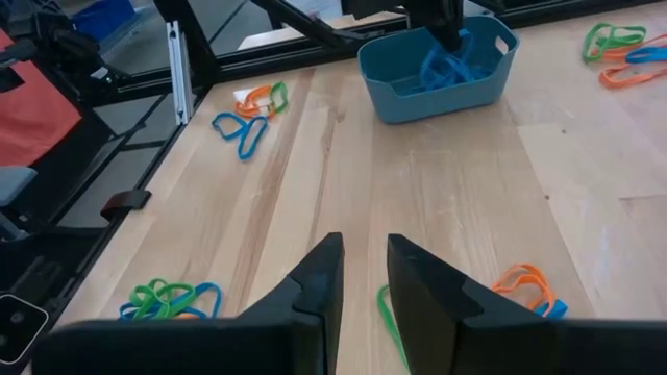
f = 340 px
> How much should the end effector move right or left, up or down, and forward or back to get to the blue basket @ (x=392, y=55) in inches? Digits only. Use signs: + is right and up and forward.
[+2, +2, +13]
